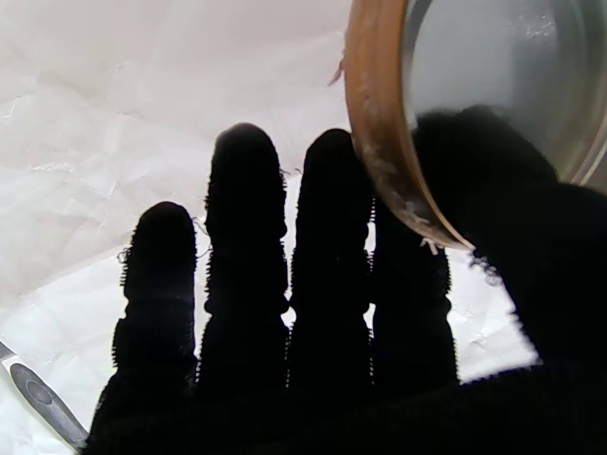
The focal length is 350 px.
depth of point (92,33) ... 20.9 cm
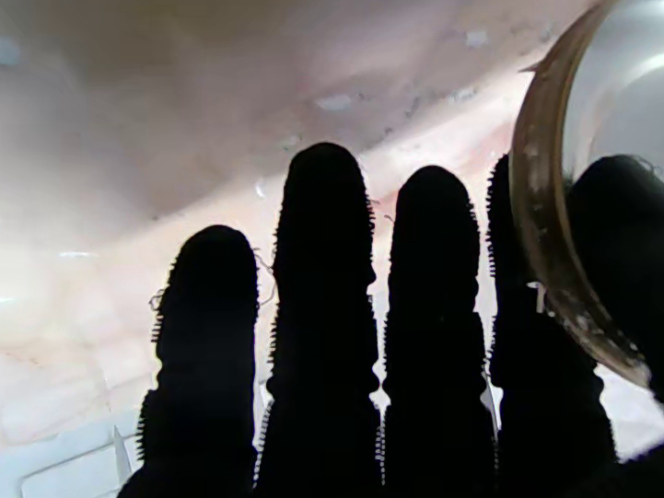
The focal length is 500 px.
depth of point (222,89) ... 10.5 cm
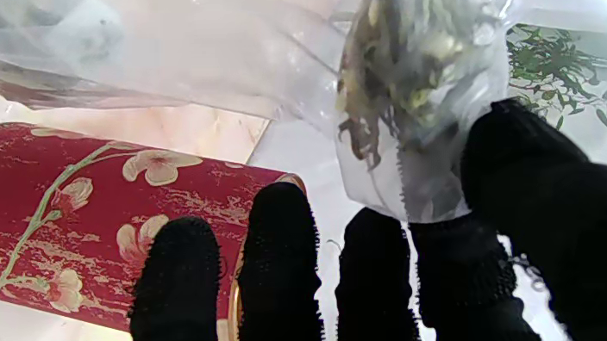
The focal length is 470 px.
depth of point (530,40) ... 79.7 cm
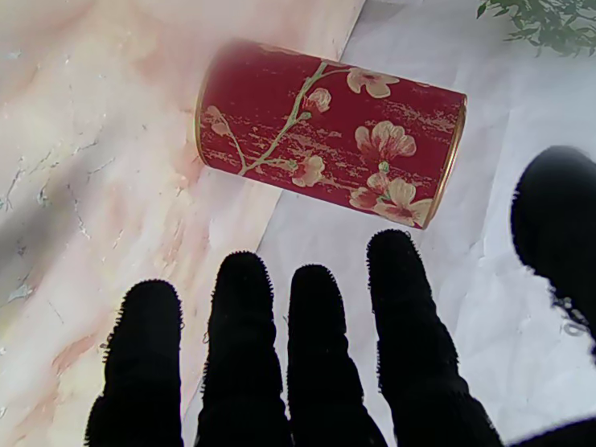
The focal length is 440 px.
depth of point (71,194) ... 22.6 cm
